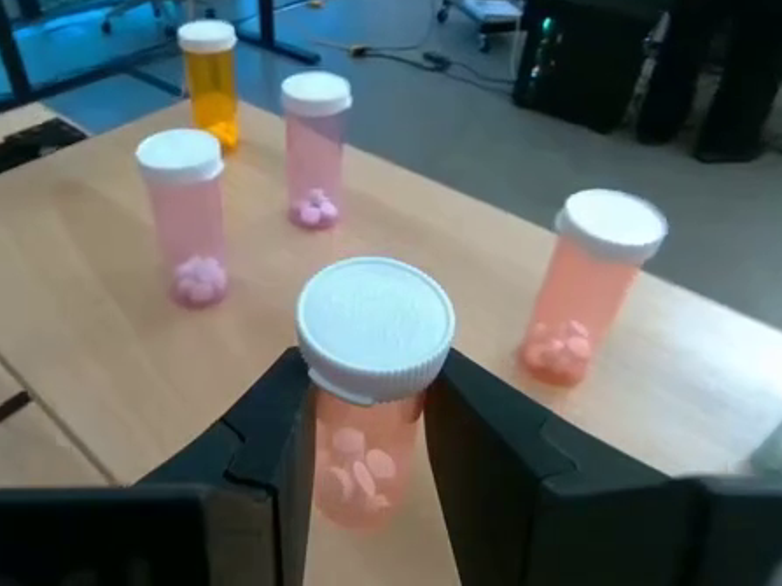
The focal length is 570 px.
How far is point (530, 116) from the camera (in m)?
2.543
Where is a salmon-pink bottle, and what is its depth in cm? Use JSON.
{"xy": [581, 284], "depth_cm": 15.4}
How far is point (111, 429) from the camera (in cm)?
17.0
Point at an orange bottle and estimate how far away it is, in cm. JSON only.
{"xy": [207, 77], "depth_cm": 27.4}
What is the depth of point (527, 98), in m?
2.597
